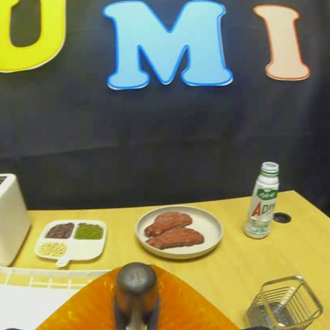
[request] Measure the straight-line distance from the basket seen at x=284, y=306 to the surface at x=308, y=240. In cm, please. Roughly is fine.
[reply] The distance is about 26 centimetres.
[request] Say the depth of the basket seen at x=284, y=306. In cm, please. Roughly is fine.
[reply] I'd estimate 32 centimetres.
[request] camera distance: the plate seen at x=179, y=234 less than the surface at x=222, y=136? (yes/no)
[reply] Yes.
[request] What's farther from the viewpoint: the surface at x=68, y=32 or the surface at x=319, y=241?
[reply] It would be the surface at x=68, y=32.
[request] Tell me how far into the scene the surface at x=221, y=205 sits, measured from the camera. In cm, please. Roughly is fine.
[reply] Its depth is about 72 centimetres.
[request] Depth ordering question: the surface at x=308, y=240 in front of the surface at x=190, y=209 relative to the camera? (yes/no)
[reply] Yes.
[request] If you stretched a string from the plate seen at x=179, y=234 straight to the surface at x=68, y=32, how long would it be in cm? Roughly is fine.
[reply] Estimated: 66 centimetres.
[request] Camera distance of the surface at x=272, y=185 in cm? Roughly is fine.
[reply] Maybe 51 centimetres.
